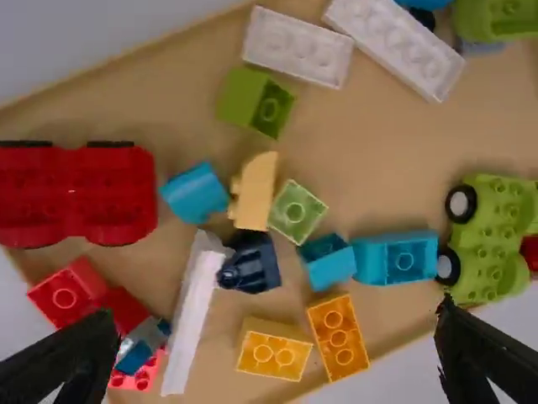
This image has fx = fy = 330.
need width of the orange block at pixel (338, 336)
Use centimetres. Maybe 3.1 centimetres.
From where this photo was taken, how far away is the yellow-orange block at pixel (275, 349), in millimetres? Its depth is about 228 millimetres.
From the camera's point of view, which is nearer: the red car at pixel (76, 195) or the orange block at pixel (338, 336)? Looks like the red car.
